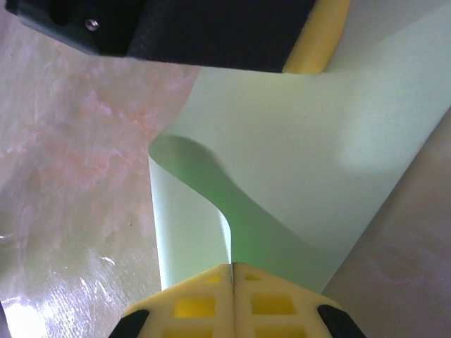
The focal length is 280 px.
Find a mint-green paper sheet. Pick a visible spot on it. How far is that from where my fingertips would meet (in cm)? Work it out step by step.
Where the fingertips would meet: at (232, 276), depth ≈ 9.3 cm
Mint-green paper sheet: at (290, 160), depth ≈ 10.5 cm
Ahead = object depth - fingertip depth = 10.5 - 9.3 = 1.2 cm
Right of the fingertips ≈ 2.2 cm
Down from the fingertips ≈ -4.0 cm
Total distance = sqrt(ahead^2 + right^2 + down^2) = sqrt(1.2^2 + 2.2^2 + (-4.0)^2) = 4.7 cm
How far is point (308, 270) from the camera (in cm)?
9.6
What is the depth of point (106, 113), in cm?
17.9
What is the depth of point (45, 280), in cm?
19.6
